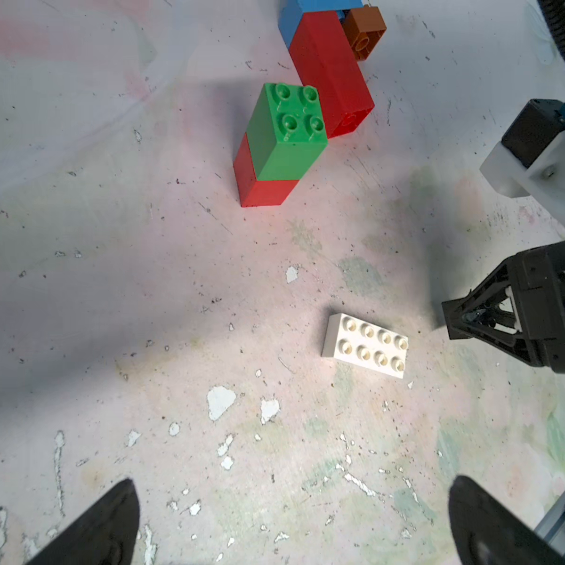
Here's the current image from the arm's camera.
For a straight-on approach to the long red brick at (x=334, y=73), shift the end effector 3 cm right and 12 cm up.
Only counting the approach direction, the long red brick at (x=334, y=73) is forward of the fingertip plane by 22 cm.
